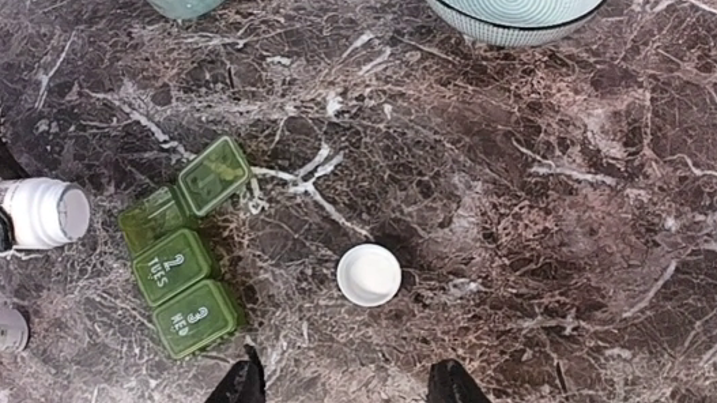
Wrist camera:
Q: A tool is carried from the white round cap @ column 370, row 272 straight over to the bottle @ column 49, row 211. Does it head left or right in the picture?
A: left
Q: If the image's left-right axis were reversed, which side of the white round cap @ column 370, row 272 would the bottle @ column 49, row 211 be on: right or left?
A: right
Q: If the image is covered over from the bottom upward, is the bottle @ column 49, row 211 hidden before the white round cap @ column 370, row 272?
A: no
